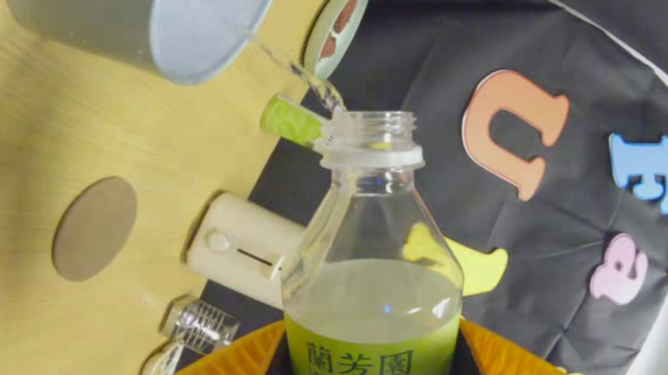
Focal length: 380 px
Operator: Straight-line distance, the round brown coaster located at (95, 230) to the point at (364, 131)? (Unit: cm)
Robot: 26.5 centimetres
Operator: Can you tell how far the point at (254, 227) is from the camera? (Unit: cm)
Robot: 43.8 centimetres
Operator: What's the camera depth reading for the round brown coaster located at (95, 230)? (Unit: cm)
Robot: 26.2 centimetres
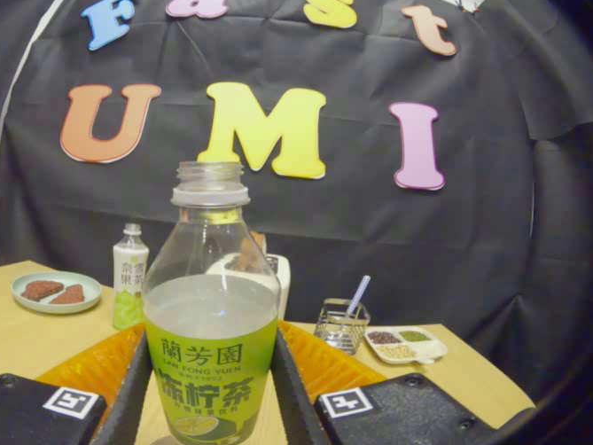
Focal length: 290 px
Operator: Straight-line distance, the smaller bottle located at (129, 275) to the pale green plate located at (56, 301)? (Unit: cm)
Robot: 17.9 centimetres
Operator: Can you tell how far the point at (117, 291) is from the camera? (Unit: cm)
Robot: 35.9 centimetres
Operator: What's the camera depth reading for the smaller bottle located at (129, 275)? (Unit: cm)
Robot: 36.2 centimetres
